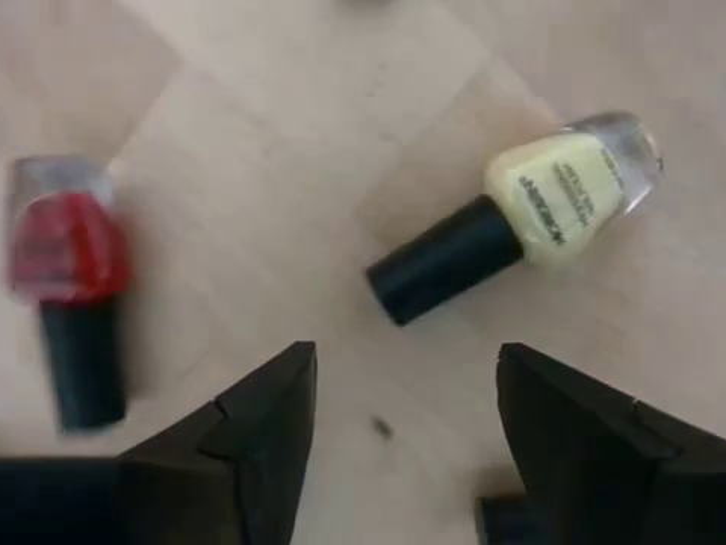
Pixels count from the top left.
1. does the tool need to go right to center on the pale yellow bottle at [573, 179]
Yep
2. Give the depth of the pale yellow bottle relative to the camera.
~9.7 centimeters
